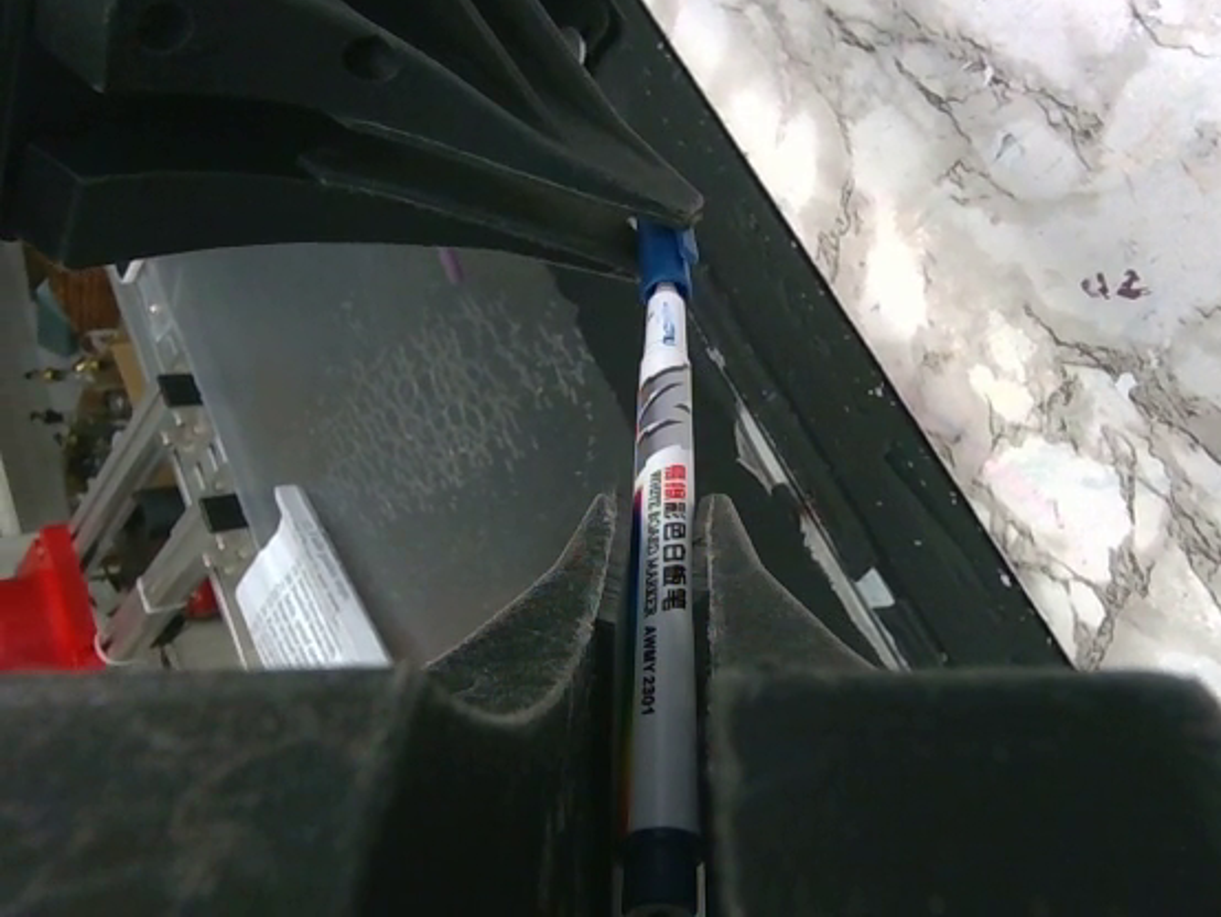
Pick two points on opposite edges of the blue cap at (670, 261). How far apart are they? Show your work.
Actual size ~ 1.3 cm
Endpoints: (640, 261), (697, 261)
Size in pixels = 697 - 640 = 57 px
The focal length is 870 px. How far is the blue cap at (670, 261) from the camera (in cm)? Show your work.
Distance from the camera = focal length * actual size / size in pixels = 870 * 1.3 / 57 = 19.8 cm
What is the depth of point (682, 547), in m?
0.125
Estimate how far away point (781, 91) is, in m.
0.374
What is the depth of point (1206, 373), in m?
0.284
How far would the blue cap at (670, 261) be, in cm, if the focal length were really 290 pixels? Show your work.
Distance from the camera = focal length * actual size / size in pixels = 290 * 1.3 / 57 = 6.6 cm
